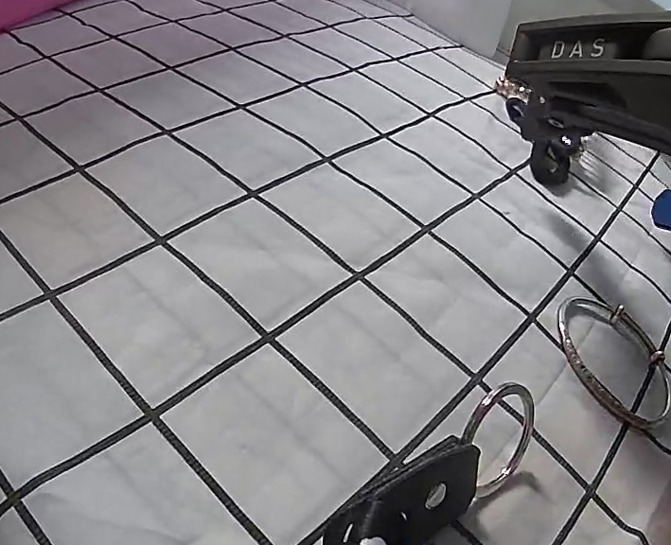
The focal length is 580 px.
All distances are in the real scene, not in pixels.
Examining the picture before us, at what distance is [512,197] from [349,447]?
5.78 inches

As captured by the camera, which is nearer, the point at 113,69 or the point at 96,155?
the point at 96,155

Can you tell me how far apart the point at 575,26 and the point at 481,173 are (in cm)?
10.1

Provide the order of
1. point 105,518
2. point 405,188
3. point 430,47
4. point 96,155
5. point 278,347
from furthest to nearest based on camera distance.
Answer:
point 430,47, point 405,188, point 96,155, point 278,347, point 105,518

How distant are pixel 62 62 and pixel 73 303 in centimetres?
15.8

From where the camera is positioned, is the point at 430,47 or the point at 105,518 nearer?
the point at 105,518

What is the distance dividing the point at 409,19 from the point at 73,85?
0.247m

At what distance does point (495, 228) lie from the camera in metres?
0.220

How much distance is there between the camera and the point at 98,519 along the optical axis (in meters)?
0.108

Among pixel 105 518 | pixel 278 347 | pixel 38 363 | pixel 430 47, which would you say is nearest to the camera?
pixel 105 518

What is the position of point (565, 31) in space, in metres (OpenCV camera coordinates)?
(0.073, -0.074, 0.157)

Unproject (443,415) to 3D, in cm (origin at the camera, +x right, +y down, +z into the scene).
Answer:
(3.0, 3.7, 15.3)

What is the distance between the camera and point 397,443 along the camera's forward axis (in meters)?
0.143

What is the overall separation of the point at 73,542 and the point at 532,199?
22.1 cm

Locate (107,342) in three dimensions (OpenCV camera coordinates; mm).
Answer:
(-59, 17, 141)

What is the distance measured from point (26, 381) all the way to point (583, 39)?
0.599ft

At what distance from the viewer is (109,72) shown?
0.799 feet

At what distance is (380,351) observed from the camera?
16.3 cm

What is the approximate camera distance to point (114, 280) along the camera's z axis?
15.7cm

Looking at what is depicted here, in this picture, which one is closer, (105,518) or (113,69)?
(105,518)

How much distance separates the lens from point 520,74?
177mm

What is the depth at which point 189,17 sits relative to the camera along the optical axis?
0.306 meters

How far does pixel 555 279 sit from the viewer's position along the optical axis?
21.0 centimetres
